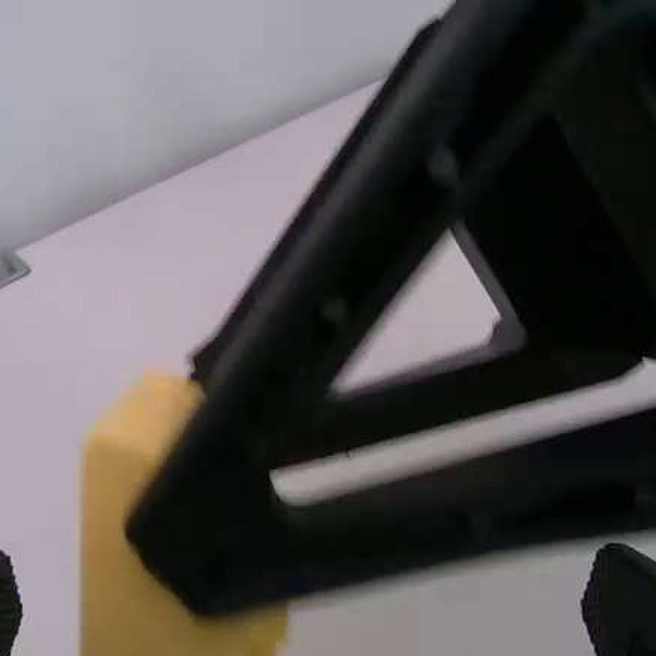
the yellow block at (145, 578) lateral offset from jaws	Left: 1.7 centimeters.
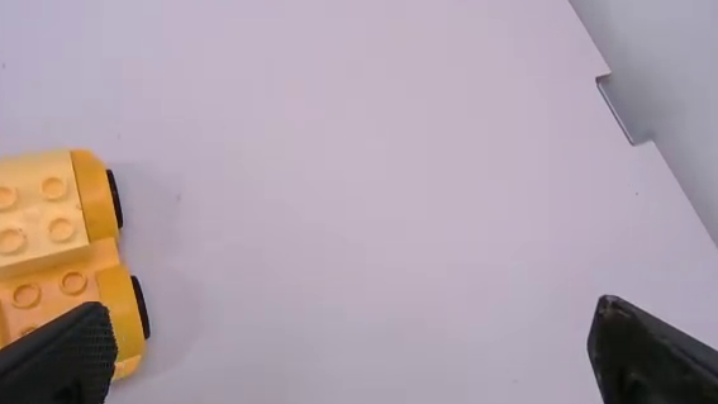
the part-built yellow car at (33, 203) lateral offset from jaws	Left: 11.6 centimeters.
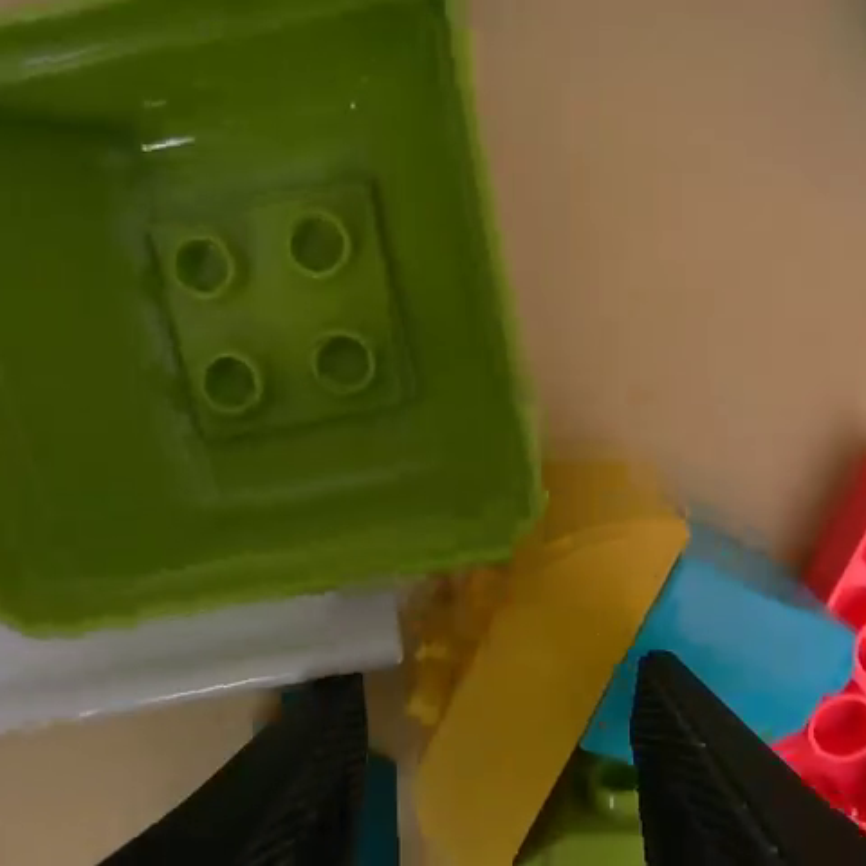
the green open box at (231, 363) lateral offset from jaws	Left: 4.2 centimeters.
